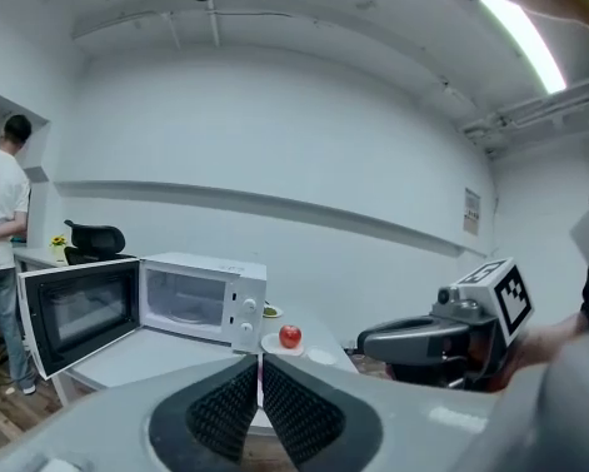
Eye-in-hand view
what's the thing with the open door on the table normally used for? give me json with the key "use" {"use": "heating up food"}
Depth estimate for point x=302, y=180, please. Approx. 1.63 m
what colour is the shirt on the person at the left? the person's shirt is white.
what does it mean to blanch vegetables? boil them briefly, then chill in ice water
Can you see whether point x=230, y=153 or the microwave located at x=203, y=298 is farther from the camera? Point x=230, y=153
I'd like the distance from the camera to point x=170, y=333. Approx. 0.51 m
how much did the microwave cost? i can't tell what the microwave cost from a photo.
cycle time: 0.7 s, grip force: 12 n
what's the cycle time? 0.7 s
